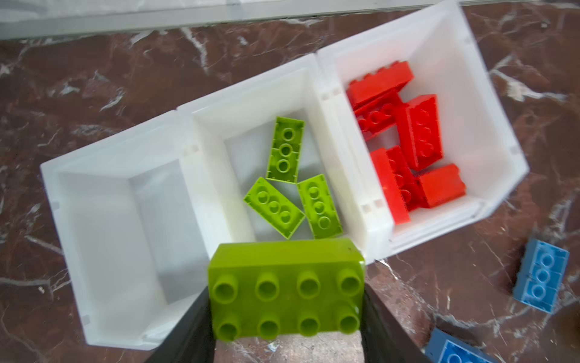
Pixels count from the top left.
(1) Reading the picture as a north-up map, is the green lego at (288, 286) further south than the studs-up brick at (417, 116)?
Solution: yes
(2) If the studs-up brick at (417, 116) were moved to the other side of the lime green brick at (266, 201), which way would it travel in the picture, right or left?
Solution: left
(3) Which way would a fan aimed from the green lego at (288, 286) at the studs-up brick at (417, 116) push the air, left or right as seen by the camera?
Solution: right
